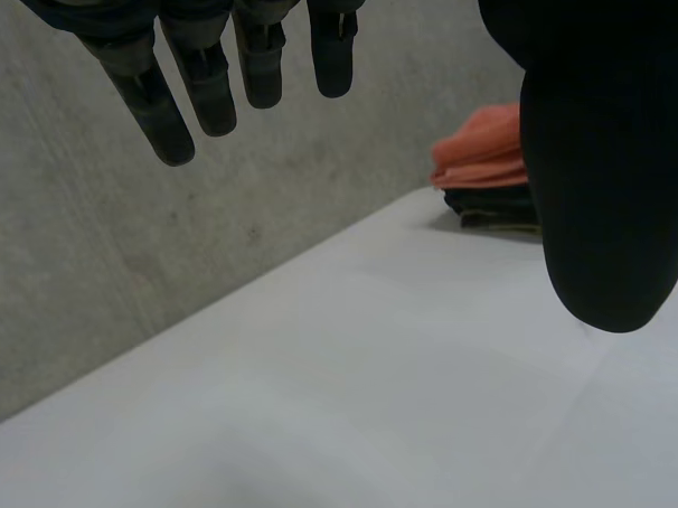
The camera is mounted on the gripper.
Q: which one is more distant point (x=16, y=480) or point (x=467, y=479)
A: It's point (x=16, y=480).
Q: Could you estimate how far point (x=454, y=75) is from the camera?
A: About 41.5 inches.
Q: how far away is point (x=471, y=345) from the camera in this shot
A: It's roughly 16.2 inches from the lens.
